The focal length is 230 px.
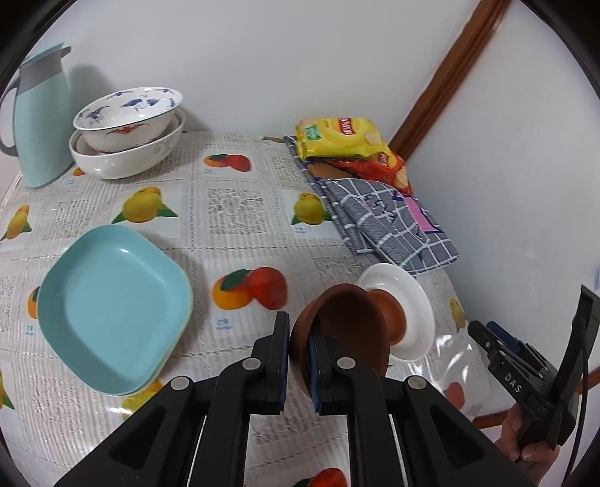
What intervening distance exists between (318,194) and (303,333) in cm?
31.5

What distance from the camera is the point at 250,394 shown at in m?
0.064

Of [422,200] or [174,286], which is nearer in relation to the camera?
[174,286]

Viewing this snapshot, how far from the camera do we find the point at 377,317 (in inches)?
5.05

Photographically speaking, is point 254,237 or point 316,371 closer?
point 316,371

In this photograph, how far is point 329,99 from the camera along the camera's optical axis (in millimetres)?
429

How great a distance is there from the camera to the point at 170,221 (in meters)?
0.250

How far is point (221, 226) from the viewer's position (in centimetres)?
27.7

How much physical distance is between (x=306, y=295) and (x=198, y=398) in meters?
0.212

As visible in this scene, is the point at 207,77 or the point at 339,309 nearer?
the point at 339,309

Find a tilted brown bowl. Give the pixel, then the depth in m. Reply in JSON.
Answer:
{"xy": [339, 330], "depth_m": 0.131}

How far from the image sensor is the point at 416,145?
55.4 centimetres

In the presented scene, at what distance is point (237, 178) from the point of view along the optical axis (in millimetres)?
336

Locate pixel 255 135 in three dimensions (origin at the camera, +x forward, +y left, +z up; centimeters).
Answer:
(43.9, 8.7, 26.9)

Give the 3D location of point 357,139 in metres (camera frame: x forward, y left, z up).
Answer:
(0.387, -0.117, 0.232)

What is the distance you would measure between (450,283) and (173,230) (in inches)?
19.73

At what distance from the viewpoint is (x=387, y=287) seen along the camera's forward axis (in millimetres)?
277

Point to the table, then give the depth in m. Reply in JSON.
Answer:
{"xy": [233, 239], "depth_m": 0.273}

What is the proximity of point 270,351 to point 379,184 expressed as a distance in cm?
39.7
